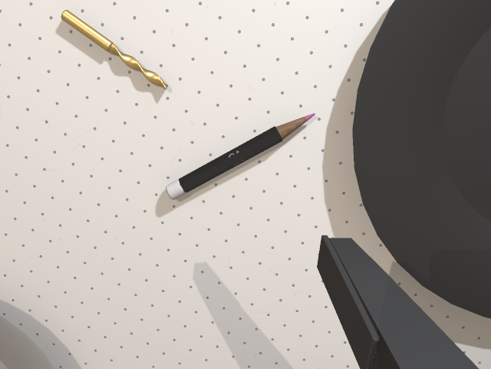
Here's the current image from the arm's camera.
the drill bit side relative to gripper (left/right) = Left
horizontal and vertical end effector correction for the point at [246, 56] = Right 1.9 inches, up 1.1 inches
the pencil left/right of gripper = Right
